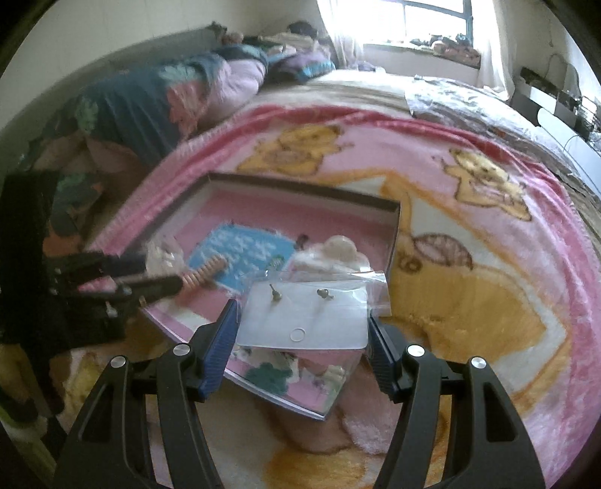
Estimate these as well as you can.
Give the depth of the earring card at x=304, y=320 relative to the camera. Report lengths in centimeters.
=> 11.2
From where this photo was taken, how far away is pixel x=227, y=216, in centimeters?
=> 31.5
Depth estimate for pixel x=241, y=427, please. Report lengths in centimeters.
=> 14.2
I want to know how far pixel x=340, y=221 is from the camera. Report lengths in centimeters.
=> 27.5
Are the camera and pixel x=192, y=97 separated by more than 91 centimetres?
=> no
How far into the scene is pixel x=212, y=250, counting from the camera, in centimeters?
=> 27.2
